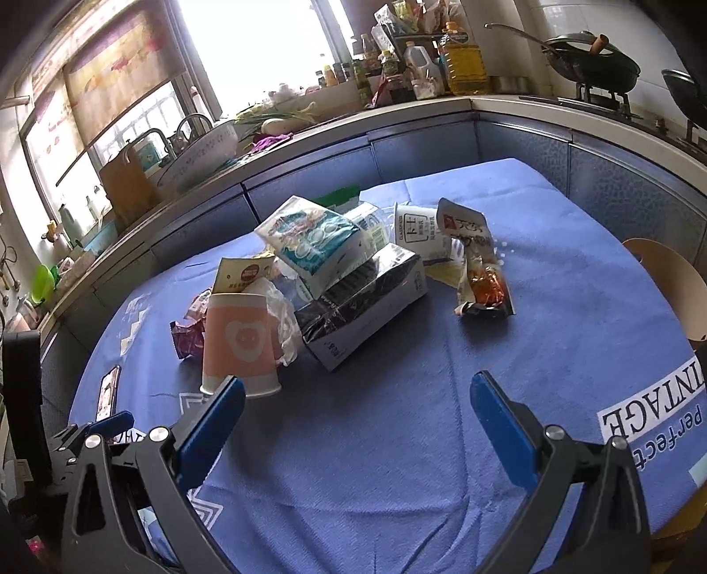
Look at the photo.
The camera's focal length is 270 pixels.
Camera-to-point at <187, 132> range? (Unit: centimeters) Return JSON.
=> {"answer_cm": 91.0}
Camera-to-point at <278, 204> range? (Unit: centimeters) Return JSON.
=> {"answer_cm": 72.5}
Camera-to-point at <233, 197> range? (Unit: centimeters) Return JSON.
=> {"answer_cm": 67.4}
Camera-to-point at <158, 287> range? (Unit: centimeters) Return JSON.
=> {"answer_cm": 52.8}
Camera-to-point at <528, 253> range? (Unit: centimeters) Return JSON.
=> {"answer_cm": 24.3}
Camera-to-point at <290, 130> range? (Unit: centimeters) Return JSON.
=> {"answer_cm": 91.0}
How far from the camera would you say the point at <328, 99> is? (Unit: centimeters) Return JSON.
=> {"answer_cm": 94.4}
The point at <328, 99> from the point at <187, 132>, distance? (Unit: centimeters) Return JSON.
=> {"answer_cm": 68.2}
